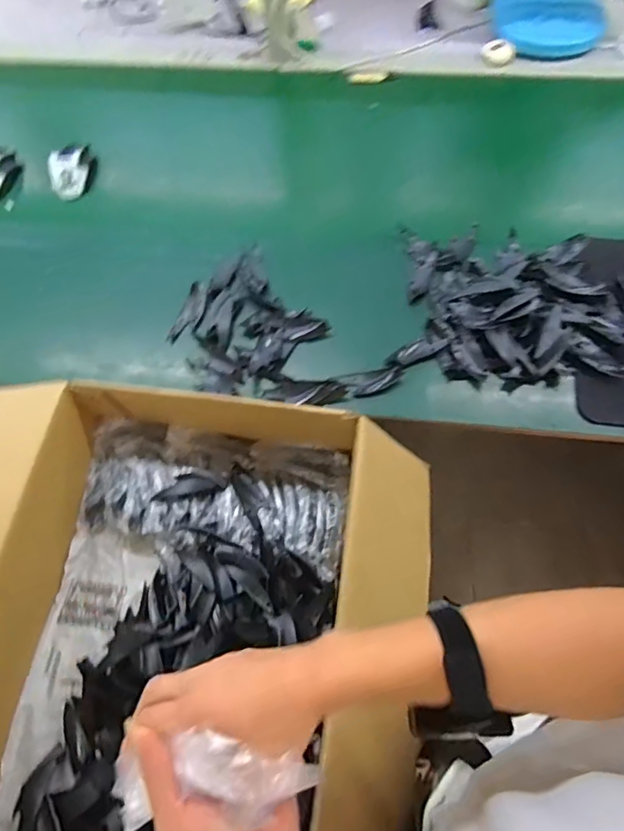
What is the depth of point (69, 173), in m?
0.879
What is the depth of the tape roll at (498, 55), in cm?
94.5
